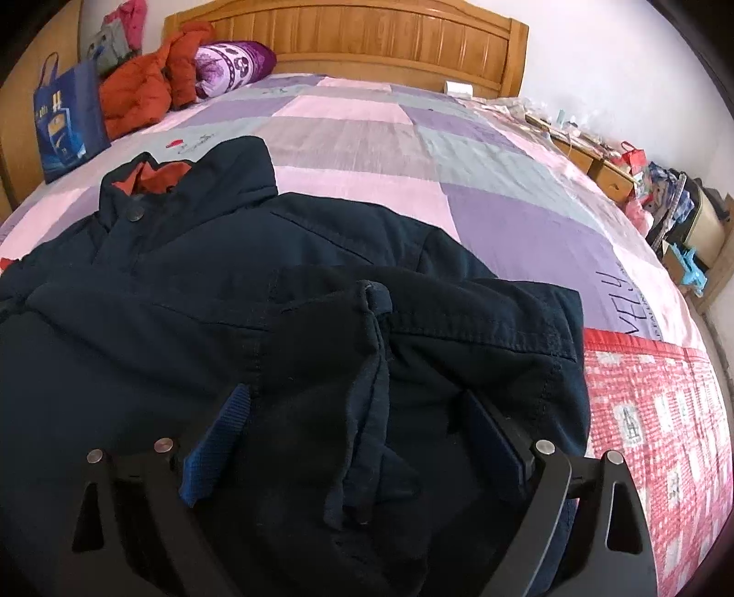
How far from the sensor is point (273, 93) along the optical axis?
724 millimetres

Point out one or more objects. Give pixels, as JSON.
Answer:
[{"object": "cuff", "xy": [376, 299]}, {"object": "purple pillow", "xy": [234, 62]}, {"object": "wooden headboard", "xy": [367, 36]}, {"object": "jacket", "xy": [183, 299]}, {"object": "orange-red garment", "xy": [137, 92]}, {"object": "red checked blanket", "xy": [664, 413]}]

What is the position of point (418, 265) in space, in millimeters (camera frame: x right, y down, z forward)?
(36, -27, 168)

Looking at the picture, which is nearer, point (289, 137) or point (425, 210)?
point (425, 210)

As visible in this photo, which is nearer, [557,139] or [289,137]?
[289,137]

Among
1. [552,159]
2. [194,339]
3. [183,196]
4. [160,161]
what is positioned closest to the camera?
[194,339]

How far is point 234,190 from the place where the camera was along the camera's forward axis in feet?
0.63

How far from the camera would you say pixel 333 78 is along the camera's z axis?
1007 mm

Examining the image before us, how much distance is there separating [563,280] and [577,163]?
1.43m

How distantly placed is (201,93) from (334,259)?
3.478 feet

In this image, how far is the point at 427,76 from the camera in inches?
40.19

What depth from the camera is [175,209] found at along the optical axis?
0.17 meters

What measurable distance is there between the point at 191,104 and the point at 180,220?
0.96 metres

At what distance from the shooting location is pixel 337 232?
174mm

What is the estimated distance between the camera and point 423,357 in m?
0.10

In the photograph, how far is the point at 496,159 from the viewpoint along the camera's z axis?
0.43m

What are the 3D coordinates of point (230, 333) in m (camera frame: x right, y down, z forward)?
(-0.058, 0.010, 0.115)

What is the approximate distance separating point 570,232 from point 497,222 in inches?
5.54
